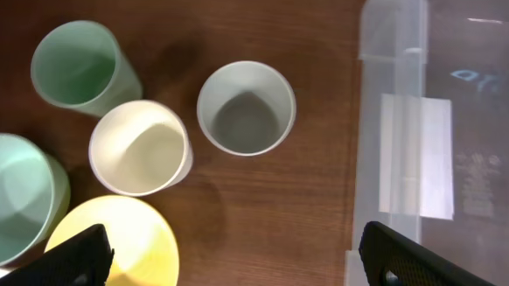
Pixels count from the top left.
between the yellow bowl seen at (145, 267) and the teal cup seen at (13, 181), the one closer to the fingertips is the yellow bowl.
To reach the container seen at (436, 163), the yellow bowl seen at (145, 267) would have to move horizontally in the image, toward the right.
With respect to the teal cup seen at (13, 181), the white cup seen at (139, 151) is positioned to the right in the frame.
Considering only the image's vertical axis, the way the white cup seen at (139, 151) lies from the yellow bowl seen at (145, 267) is up.
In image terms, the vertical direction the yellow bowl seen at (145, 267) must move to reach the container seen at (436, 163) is up.
